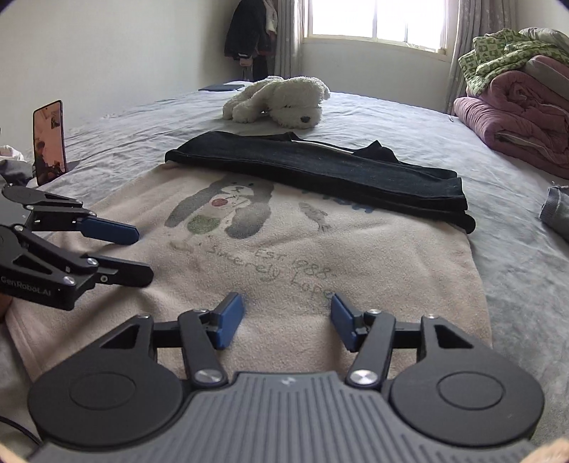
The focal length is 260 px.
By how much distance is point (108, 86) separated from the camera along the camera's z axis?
1318 millimetres

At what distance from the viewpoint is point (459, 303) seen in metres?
0.149

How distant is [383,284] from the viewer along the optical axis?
0.556 feet

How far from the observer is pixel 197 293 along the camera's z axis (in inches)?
6.42

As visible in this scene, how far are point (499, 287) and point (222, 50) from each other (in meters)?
2.786

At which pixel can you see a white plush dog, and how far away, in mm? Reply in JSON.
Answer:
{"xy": [281, 98], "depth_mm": 519}

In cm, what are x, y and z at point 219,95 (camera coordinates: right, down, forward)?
(-32.8, -69.3, 115.2)

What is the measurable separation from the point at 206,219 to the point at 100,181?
0.230 metres

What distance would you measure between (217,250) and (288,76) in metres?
2.603

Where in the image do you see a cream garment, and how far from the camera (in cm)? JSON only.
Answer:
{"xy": [356, 256], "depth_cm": 19.4}

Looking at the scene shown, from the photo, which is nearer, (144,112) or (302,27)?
(144,112)

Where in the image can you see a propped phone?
[50,140]

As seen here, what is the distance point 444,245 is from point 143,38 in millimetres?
2242

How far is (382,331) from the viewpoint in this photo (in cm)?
8.0

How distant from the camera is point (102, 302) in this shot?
0.147 metres

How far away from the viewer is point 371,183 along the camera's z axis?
28.1cm

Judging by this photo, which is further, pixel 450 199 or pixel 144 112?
pixel 144 112

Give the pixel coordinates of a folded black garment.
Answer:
[320, 167]

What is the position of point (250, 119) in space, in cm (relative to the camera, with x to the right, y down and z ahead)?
(-8.1, -27.0, 56.7)

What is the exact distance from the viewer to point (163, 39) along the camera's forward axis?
150.3cm

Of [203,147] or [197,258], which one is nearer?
[197,258]
